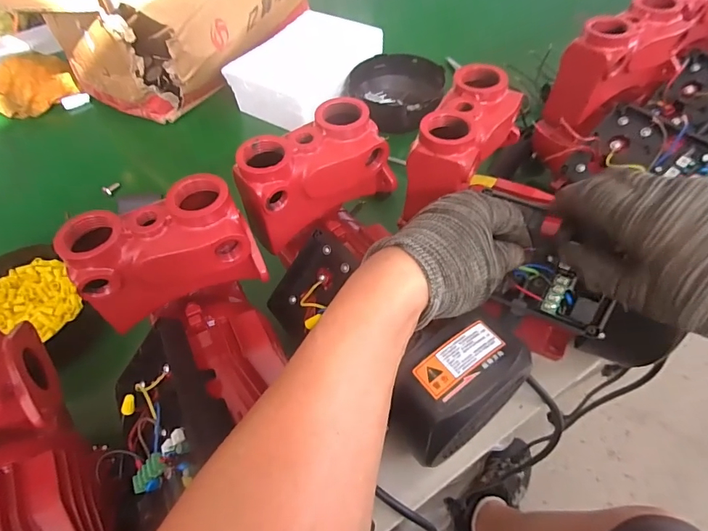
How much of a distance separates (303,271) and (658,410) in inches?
46.44

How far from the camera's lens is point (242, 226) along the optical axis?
11.55 inches

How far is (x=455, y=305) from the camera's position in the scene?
26.4cm

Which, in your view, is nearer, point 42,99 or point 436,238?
point 436,238

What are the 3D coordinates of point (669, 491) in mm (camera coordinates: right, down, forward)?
(720, 519, 1019)

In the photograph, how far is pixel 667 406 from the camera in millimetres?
1136

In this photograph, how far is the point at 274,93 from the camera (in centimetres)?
60.1

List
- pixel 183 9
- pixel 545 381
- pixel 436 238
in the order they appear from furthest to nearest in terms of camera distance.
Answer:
1. pixel 183 9
2. pixel 545 381
3. pixel 436 238

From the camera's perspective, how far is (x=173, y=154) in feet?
2.251

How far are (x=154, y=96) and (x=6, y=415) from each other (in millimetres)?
516

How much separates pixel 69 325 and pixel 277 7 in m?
0.602

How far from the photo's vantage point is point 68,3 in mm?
585

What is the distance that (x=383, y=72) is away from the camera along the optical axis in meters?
0.686

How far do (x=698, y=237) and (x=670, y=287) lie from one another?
0.101 ft

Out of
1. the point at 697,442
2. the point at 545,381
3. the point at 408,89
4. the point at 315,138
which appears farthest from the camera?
the point at 697,442

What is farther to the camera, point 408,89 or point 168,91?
point 408,89

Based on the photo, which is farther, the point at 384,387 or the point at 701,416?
the point at 701,416

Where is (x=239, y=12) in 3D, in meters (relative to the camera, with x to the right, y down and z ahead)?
(-0.168, -0.369, 0.601)

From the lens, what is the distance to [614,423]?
3.670 ft

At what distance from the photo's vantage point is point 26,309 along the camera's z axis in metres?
0.421

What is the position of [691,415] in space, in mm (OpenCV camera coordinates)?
(838, 375, 1114)

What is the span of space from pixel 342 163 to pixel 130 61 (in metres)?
0.428

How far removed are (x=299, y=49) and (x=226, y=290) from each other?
1.485ft
